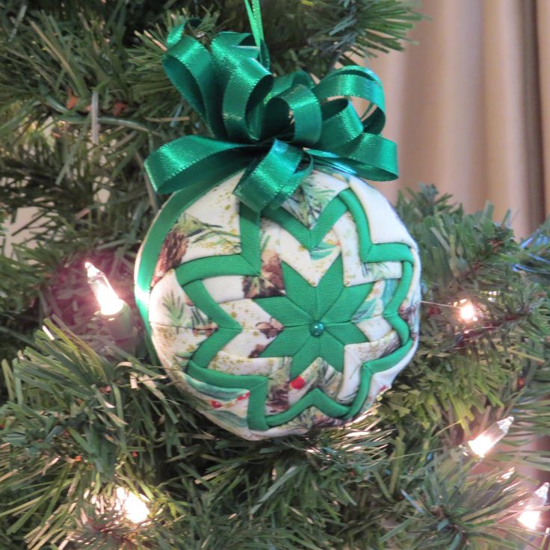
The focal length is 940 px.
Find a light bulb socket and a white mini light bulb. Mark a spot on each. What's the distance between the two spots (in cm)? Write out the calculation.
Light bulb socket: at (120, 326), depth ≈ 27.9 cm
White mini light bulb: at (103, 291), depth ≈ 27.2 cm
Offset in the image plane ≈ 1.1 cm
Depth offset = 27.9 - 27.2 = 0.7 cm
Straight-line distance = √(offset in the image plane² + depth offset²) = √(1.1² + 0.7²) = 1.3 cm
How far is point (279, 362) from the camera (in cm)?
26.2
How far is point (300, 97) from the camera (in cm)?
26.8
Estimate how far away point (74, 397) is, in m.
0.271
